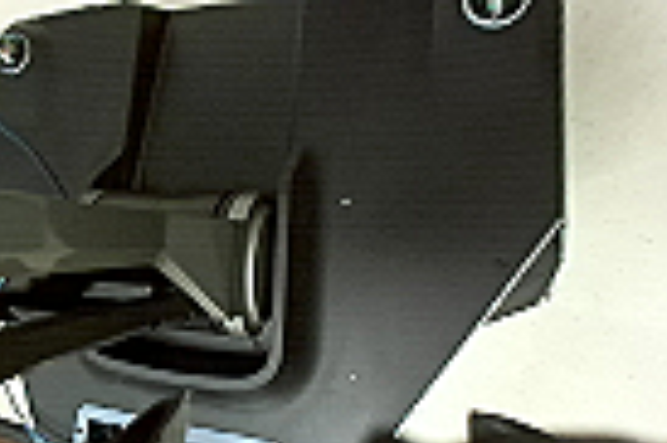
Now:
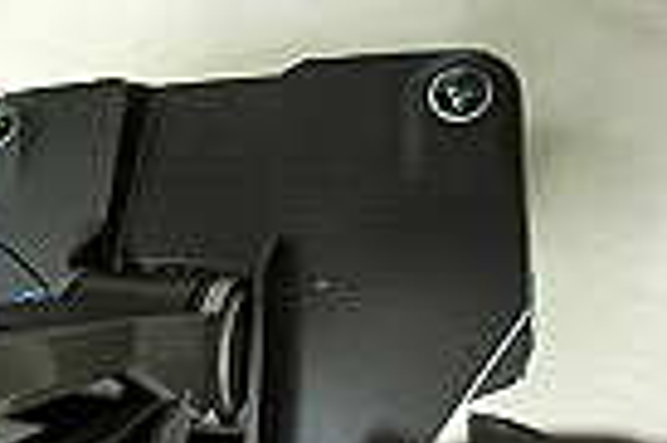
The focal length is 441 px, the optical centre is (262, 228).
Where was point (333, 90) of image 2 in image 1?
out of view
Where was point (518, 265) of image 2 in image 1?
[552, 171]
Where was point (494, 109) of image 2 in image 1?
[533, 11]
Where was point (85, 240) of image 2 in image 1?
[104, 165]
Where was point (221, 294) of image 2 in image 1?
[245, 206]
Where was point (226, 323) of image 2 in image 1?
[251, 236]
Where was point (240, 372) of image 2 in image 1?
[265, 287]
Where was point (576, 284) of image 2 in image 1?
[603, 217]
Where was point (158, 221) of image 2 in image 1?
[177, 146]
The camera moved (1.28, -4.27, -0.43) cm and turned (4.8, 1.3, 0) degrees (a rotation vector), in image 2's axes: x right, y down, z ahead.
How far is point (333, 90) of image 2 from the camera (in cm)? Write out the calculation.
Match in image 1: out of view, so can't triangulate
Estimated depth ≈ 44.2 cm
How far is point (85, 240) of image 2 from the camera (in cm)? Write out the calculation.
Match in image 1: (104, 165)
Lens distortion: small
Corrected for the turn = (104, 165) rotated by (-4.8, -1.3, 0) degrees = (94, 202)
Shift in y = 202 − 240 = -38 px
Pixels from centre = 202 − 228 = -26 px
Depth = (focal length × move down − pixels from centre × move ahead) ÷ shift = (441 × (-4.27) − (-26) × (-0.43)) ÷ (-38) = (-1883.07 − 11.18) ÷ (-38) = -1894.25 ÷ (-38) = 49.8 cm
